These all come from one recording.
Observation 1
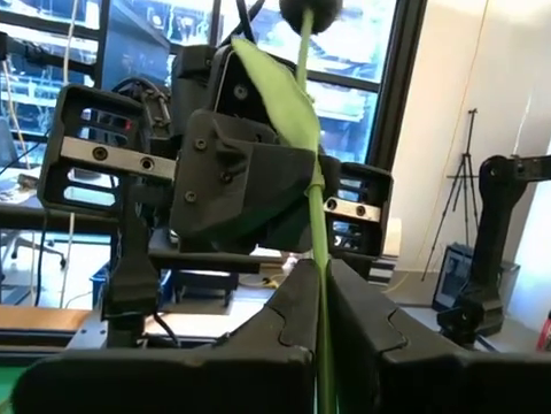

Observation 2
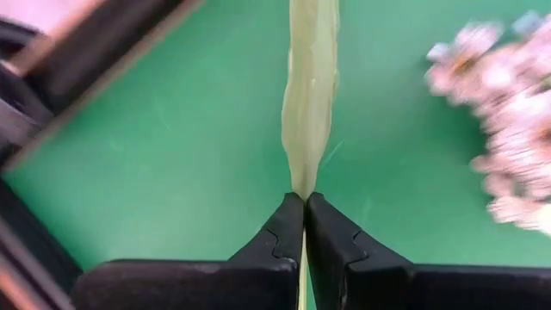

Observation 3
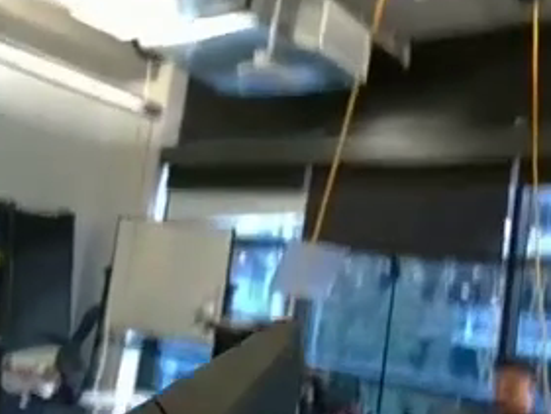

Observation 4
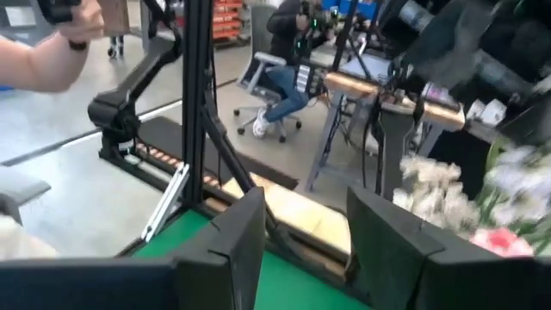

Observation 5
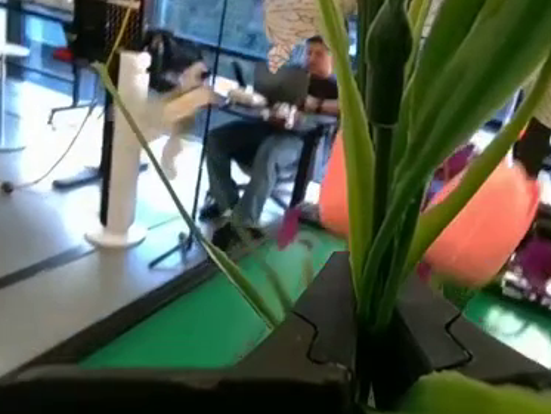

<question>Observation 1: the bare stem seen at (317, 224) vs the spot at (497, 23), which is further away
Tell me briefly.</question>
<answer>The spot at (497, 23), by depth.</answer>
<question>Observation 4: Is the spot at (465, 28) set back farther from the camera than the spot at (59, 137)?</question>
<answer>No.</answer>
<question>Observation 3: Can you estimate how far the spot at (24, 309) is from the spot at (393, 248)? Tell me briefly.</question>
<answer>It's about 2365 mm.</answer>
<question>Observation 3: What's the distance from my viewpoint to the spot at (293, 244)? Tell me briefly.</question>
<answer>Depth: 3930 mm.</answer>
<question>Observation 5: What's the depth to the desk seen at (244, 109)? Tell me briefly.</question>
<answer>Depth: 2324 mm.</answer>
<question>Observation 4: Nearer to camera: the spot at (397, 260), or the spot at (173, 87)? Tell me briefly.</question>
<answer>The spot at (397, 260) sits closer.</answer>
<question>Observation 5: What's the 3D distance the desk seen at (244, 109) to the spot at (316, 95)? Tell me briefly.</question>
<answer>Just about 495 mm.</answer>
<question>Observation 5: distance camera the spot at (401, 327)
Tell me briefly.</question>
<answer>Around 71 mm.</answer>
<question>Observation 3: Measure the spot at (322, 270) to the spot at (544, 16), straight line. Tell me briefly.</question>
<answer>Around 1966 mm, point to point.</answer>
